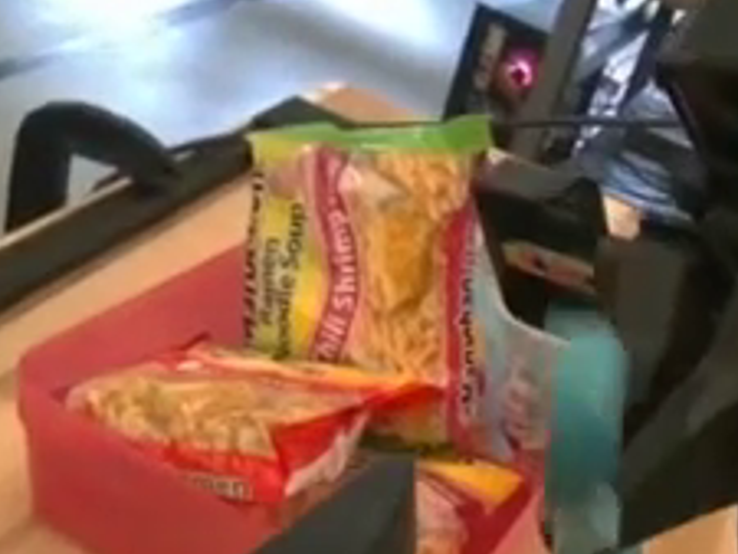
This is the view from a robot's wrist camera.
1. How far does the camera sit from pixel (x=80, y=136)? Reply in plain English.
About 639 mm from the camera.
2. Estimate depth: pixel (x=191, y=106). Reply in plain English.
It's about 2808 mm away.
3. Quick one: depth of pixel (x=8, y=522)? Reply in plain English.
Somewhere near 424 mm.
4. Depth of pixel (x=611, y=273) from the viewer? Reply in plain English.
Looks like 269 mm.
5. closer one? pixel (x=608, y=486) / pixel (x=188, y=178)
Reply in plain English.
Pixel (x=608, y=486), I think.
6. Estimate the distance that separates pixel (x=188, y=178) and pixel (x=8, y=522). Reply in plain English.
276 mm or so.
